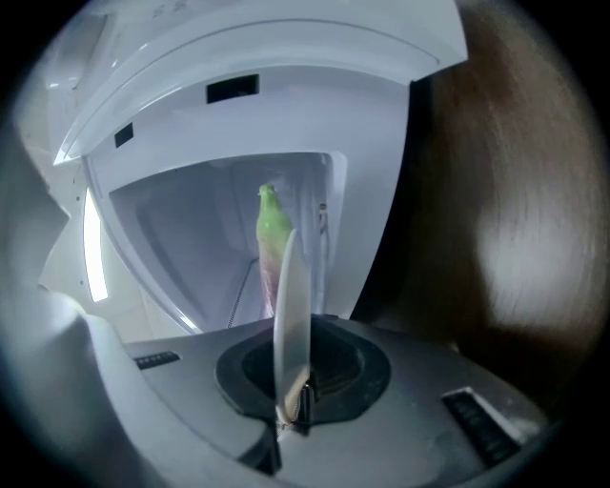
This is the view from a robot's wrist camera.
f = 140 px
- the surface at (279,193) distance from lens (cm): 32.7
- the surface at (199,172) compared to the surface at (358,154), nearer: surface at (358,154)
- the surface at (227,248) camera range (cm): 28.9
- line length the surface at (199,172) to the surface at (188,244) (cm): 10.8
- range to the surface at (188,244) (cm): 16.5
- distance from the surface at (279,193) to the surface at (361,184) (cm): 28.7
